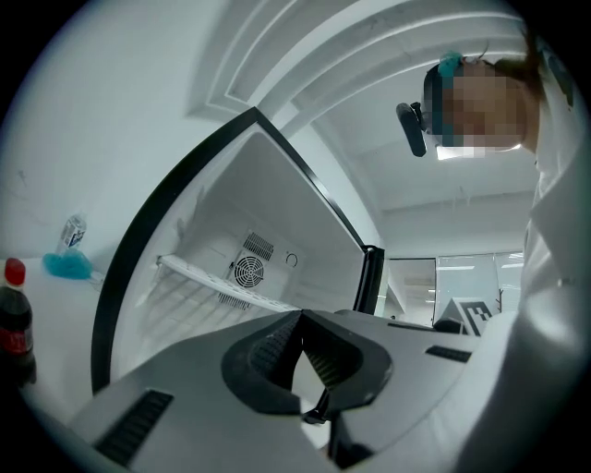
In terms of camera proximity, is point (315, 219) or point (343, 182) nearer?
point (315, 219)

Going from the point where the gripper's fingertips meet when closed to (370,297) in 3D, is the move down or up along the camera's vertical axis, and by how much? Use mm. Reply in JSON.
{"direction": "down", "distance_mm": 90}

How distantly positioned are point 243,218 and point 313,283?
27.1cm

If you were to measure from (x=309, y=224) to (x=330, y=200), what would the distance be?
8.5cm

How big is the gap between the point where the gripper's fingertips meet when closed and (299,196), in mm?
187

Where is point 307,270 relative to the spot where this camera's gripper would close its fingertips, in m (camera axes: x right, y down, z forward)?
(0.025, 0.047, 0.338)

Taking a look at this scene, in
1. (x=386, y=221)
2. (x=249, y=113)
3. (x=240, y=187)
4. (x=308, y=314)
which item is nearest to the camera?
(x=308, y=314)

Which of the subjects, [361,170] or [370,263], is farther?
[361,170]

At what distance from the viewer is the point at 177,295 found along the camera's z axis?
22.8cm

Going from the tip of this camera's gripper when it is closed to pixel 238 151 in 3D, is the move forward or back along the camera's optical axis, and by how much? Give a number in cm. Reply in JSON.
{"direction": "forward", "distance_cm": 4.9}

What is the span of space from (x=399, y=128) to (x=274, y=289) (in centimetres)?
213.1

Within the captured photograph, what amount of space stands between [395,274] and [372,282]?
3615mm

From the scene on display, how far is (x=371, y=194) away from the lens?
2.269m

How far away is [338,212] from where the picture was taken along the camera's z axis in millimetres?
265

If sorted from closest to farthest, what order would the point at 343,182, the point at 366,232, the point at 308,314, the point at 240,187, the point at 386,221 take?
the point at 308,314
the point at 240,187
the point at 343,182
the point at 366,232
the point at 386,221

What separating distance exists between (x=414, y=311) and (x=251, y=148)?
18.984ft

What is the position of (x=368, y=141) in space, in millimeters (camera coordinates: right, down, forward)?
(956, -1320, 1535)

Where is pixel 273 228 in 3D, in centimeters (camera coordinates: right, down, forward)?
(-6.9, -3.1, 39.2)

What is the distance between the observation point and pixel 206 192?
0.521 ft

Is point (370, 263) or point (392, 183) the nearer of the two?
point (370, 263)

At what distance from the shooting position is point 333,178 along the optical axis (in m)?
1.347

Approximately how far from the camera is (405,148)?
1374 millimetres

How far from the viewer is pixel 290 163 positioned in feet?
0.620

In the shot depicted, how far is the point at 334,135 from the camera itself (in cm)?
160.0

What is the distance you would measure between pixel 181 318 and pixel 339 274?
40.0cm

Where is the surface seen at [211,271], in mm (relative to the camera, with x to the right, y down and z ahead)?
(-199, 73, 285)

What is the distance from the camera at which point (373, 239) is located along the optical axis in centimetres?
202.5
